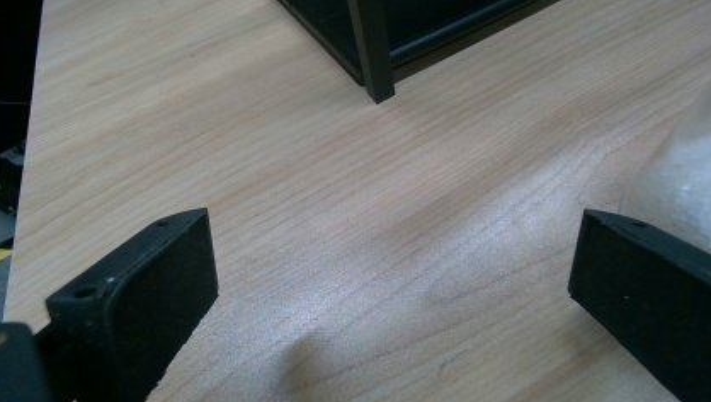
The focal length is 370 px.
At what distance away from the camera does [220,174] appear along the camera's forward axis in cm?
15.8

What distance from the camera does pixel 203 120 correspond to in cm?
18.3

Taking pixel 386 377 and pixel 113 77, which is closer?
pixel 386 377

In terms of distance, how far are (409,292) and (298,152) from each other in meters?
0.08

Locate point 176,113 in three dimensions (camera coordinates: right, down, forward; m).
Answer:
(-0.094, -0.046, 0.191)

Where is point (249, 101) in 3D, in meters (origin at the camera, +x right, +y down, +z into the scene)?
(-0.053, -0.050, 0.184)

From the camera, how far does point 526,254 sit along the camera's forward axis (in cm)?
11.2

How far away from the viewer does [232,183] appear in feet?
0.50

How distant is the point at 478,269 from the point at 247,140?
0.373ft

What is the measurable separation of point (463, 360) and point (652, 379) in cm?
4.3

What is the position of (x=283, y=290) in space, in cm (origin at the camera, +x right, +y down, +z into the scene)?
(-2.4, 2.9, 12.0)

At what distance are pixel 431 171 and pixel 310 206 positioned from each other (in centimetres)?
4.7

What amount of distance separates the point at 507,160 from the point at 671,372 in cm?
8.1

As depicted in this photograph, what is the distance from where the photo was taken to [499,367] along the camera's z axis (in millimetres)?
96

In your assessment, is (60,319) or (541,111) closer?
(60,319)

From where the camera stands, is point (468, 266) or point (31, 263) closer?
point (468, 266)

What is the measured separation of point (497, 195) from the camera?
0.13 metres

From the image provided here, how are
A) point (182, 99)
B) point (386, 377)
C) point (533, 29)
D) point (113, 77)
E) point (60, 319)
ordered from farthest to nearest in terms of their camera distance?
point (113, 77), point (182, 99), point (533, 29), point (386, 377), point (60, 319)

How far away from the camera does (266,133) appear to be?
16.7cm

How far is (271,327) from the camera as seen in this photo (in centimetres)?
11.4

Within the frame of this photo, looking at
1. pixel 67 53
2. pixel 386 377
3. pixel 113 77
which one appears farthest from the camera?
pixel 67 53

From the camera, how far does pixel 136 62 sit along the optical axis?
0.23m

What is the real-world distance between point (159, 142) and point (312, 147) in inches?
3.24
